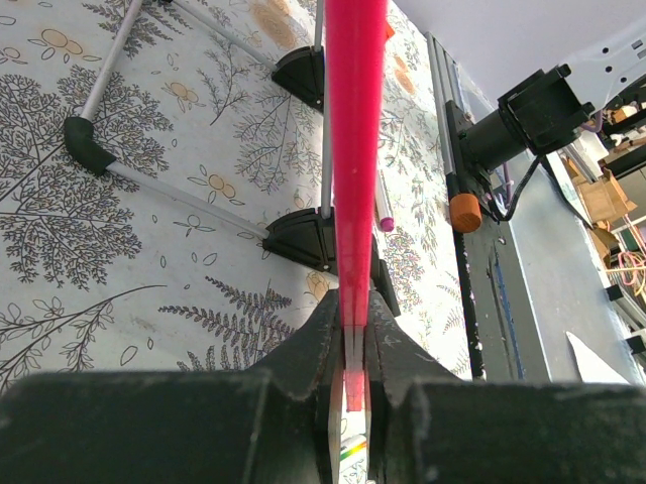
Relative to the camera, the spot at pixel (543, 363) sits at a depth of 417 millimetres.
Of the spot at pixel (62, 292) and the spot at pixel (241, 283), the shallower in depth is the spot at pixel (62, 292).
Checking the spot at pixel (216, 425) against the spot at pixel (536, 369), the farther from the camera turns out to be the spot at pixel (536, 369).
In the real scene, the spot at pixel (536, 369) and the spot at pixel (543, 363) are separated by 26 millimetres, point to point.
